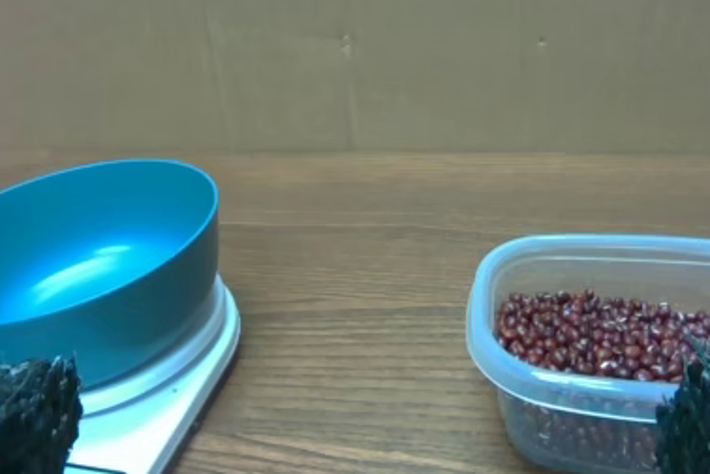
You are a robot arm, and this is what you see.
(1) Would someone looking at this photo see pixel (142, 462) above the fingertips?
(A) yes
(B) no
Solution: B
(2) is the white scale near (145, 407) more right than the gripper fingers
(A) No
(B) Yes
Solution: A
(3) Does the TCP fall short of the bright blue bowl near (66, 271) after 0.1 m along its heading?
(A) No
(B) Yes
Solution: B
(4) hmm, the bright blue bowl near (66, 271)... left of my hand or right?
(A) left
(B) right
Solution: A
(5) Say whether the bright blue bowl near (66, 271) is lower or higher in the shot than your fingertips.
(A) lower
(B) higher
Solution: B
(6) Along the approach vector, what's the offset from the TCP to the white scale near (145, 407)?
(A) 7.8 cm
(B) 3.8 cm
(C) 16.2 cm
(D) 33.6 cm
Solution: C
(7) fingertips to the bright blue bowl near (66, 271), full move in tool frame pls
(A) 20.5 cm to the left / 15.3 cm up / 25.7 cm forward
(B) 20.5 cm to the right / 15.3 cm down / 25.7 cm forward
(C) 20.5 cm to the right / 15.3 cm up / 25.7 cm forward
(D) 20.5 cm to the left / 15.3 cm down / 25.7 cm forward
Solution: D
